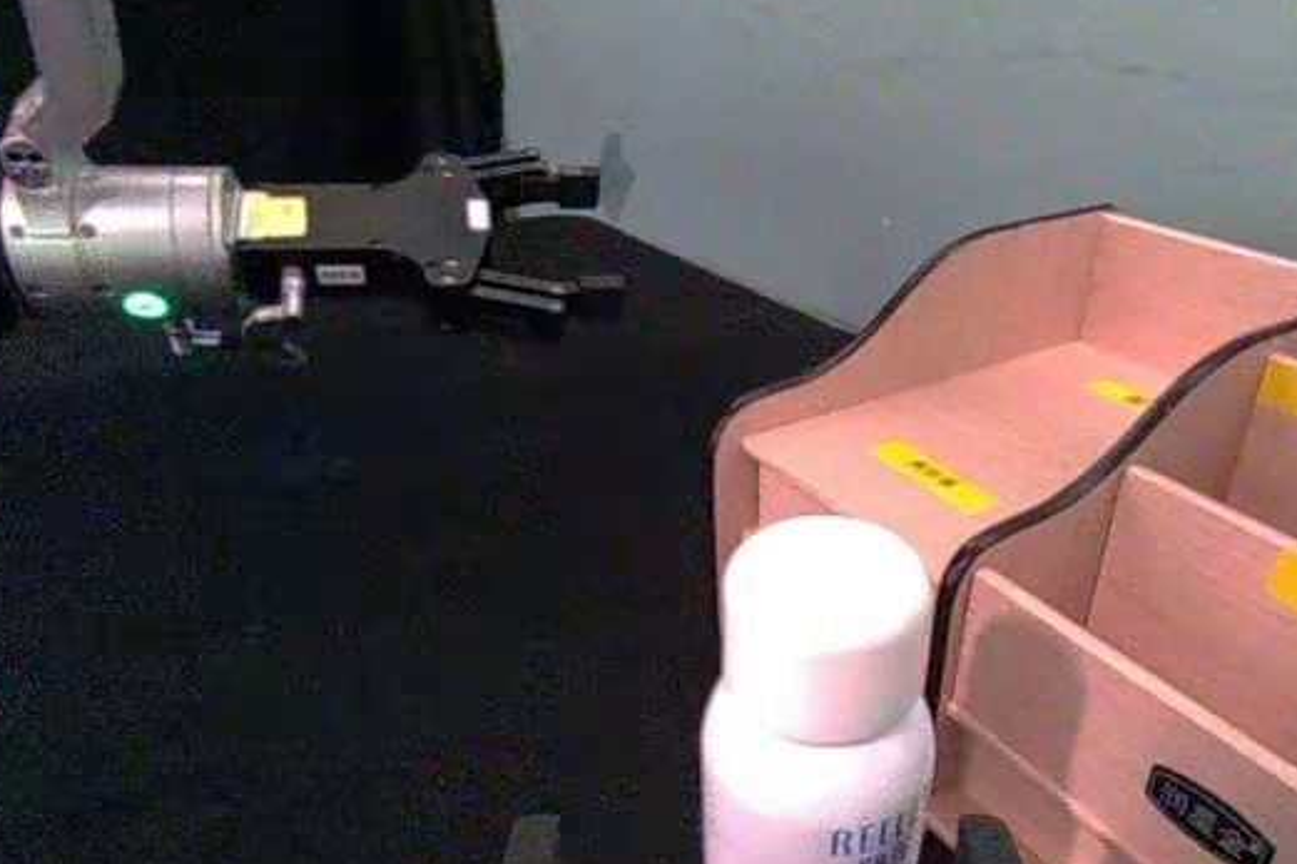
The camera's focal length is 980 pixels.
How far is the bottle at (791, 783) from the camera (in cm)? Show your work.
Actual span ≈ 4.2 cm
Endpoints: (700, 783), (929, 783)
Span in pixels = 929 − 700 = 229 px
Distance from the camera = focal length × actual span / span in pixels = 980 × 4.2 / 229 = 18.0 cm
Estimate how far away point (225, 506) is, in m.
0.471
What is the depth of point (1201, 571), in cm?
26.5
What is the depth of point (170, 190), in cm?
36.5
